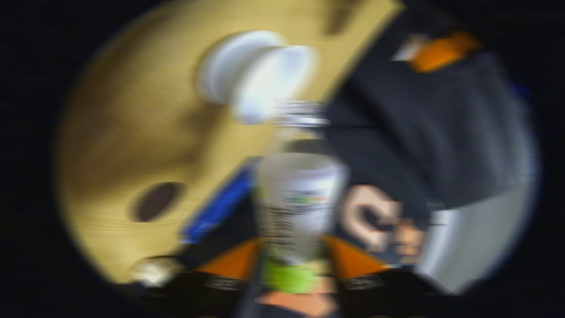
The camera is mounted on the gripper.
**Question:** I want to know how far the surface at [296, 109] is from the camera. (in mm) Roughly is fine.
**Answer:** 91 mm

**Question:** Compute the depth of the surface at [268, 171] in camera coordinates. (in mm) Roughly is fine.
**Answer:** 84 mm

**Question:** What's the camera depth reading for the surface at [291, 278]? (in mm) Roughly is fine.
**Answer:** 98 mm

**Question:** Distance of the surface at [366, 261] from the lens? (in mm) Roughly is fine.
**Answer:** 70 mm

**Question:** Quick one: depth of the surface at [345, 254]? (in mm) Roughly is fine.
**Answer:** 86 mm

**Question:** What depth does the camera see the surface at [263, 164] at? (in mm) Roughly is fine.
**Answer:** 88 mm

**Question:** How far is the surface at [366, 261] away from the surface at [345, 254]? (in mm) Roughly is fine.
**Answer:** 20 mm

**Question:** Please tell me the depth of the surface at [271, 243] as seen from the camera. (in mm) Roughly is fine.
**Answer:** 100 mm

